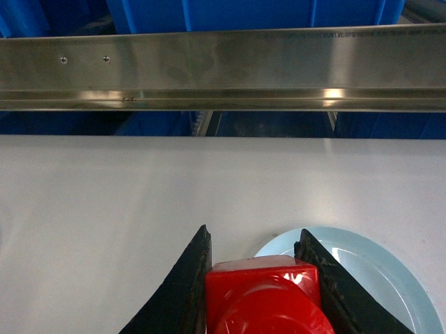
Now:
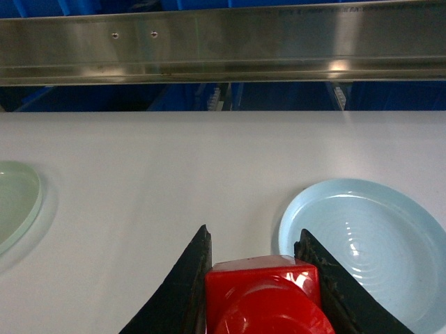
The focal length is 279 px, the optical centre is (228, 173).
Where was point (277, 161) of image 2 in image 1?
[246, 199]
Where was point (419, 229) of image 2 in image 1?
[400, 290]
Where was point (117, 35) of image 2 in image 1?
[66, 59]
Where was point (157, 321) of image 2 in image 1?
on the gripper
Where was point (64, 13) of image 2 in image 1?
[4, 35]
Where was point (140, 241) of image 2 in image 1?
[84, 296]
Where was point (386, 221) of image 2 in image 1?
[363, 278]
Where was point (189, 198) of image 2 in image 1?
[145, 243]
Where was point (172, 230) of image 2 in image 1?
[121, 284]
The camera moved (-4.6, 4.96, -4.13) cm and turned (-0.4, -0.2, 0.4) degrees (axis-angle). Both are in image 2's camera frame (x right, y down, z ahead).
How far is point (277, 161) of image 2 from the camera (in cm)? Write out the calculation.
In image 1: (246, 199)
Lens distortion: small
With the camera's turn undone = (246, 199) rotated by (0.4, 0.2, -0.4) degrees = (247, 197)
Parallax in y = 197 − 161 = 36 px
Pixels from centre = 197 − 173 = 24 px
Depth = (focal length × move down − pixels from centre × move ahead) ÷ parallax = (279 × 4.96 − 24 × (-4.13)) ÷ 36 = (1383.84 − (-99.12)) ÷ 36 = 1482.96 ÷ 36 = 41.2 cm
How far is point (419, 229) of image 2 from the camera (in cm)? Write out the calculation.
In image 1: (400, 290)
Lens distortion: small
With the camera's turn undone = (400, 290) rotated by (0.4, 0.2, -0.4) degrees = (402, 287)
Parallax in y = 287 − 229 = 58 px
Pixels from centre = 287 − 173 = 114 px
Depth = (focal length × move down − pixels from centre × move ahead) ÷ parallax = (279 × 4.96 − 114 × (-4.13)) ÷ 58 = (1383.84 − (-470.82)) ÷ 58 = 1854.66 ÷ 58 = 32.0 cm
